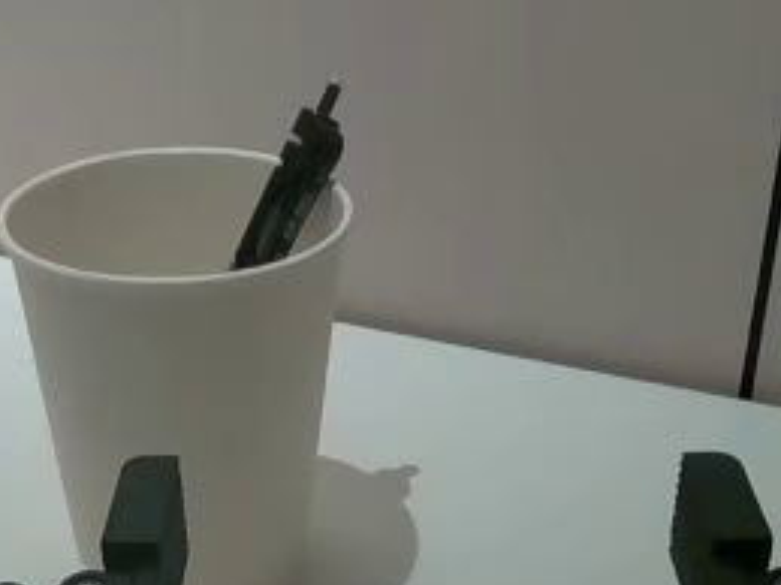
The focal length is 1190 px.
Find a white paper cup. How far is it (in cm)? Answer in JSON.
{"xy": [185, 357], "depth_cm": 27.0}
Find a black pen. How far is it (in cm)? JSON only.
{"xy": [312, 149], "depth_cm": 31.2}
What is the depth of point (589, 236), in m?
0.44
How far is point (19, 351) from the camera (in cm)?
46.1
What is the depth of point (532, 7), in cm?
41.4
